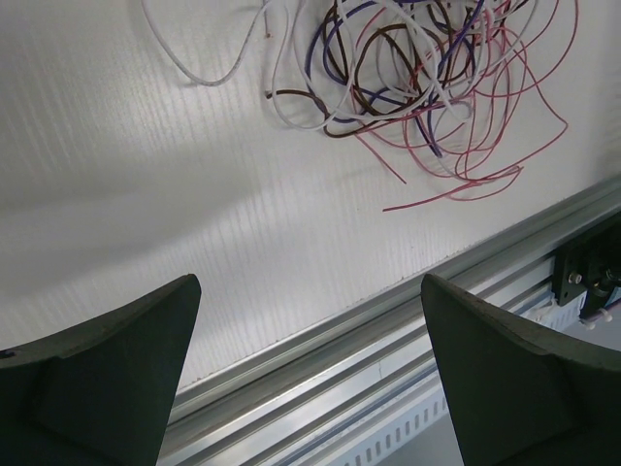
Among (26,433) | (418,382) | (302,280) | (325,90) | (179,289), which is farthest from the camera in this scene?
(418,382)

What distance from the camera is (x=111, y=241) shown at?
0.17m

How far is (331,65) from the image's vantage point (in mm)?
195

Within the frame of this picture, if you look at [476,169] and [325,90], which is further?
[476,169]

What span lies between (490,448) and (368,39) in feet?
0.64

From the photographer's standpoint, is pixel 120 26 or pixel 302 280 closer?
pixel 120 26

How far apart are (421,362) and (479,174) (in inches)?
6.33

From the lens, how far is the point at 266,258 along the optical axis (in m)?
0.21

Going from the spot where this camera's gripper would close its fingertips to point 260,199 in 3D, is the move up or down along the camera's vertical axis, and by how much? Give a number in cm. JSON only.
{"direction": "up", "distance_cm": 4.1}

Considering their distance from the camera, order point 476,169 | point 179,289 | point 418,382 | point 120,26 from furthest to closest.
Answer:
point 418,382, point 476,169, point 120,26, point 179,289

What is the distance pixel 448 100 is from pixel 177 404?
0.25 meters

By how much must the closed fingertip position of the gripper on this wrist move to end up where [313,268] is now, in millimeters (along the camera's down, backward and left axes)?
(-2, -84, -10)

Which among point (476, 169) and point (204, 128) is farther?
point (476, 169)

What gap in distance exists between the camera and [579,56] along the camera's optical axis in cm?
29.2

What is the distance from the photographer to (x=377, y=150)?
22.7cm

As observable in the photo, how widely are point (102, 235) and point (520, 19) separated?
29.4 centimetres

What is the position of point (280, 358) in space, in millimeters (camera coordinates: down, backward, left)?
(74, -246, 12)

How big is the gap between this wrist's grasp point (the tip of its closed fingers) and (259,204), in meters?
0.07

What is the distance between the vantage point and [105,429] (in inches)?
3.35

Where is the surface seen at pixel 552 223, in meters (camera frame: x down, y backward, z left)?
(-0.020, -0.353, -0.244)

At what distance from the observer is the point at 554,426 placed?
6.6cm

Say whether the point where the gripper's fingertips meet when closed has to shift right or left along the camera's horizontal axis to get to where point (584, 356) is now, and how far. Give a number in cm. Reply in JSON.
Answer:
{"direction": "right", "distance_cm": 5.5}

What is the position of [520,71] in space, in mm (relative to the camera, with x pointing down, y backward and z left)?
(-125, -264, -160)

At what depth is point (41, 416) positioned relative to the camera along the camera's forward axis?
6.6 centimetres

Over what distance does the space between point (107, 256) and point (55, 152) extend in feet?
0.16

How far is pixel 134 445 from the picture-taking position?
98 millimetres

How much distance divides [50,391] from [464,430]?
0.339 ft
